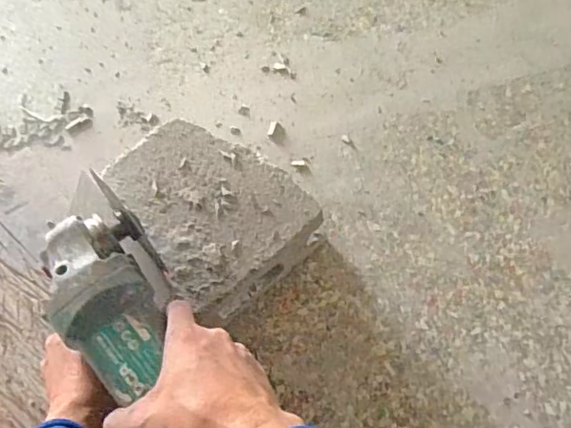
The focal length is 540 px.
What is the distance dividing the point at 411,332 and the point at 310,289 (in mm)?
117

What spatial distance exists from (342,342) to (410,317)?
78mm

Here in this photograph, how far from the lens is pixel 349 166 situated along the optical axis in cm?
64.8

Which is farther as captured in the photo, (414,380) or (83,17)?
(83,17)

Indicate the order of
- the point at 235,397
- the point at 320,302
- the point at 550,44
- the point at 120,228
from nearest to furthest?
the point at 235,397 → the point at 120,228 → the point at 320,302 → the point at 550,44

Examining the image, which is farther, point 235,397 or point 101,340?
point 101,340

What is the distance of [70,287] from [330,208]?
328 mm

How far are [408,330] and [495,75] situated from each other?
13.92 inches

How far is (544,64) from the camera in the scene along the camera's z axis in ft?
2.282

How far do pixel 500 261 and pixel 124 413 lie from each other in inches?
17.01

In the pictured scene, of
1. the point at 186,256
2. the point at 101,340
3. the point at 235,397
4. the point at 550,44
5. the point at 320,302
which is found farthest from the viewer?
the point at 550,44

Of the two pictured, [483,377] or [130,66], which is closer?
[483,377]

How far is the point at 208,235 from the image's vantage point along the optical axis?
20.46 inches

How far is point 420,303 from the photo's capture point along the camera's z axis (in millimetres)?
584

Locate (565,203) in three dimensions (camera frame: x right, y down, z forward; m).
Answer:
(0.325, -0.012, 0.622)

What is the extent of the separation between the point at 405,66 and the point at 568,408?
44.2cm

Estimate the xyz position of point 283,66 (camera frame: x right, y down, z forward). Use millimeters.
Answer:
(-2, -196, 713)

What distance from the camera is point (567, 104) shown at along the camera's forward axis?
26.39 inches

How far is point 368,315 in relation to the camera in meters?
0.578

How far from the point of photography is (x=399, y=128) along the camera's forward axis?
26.27 inches

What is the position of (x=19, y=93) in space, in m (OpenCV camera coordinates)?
(-0.353, -0.161, 0.712)

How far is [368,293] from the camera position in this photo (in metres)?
0.590

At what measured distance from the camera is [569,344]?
1.847 ft
